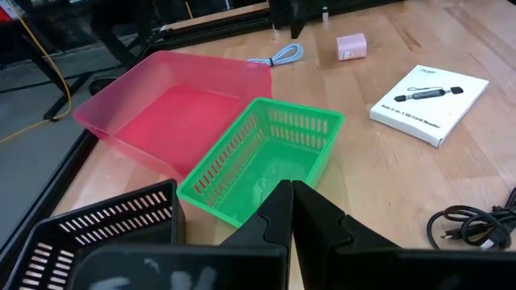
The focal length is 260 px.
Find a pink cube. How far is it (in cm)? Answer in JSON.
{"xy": [351, 43], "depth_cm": 41.7}
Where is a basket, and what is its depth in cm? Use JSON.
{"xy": [272, 148], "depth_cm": 33.5}
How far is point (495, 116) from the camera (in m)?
0.293
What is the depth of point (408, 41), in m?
0.431
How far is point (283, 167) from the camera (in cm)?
31.1
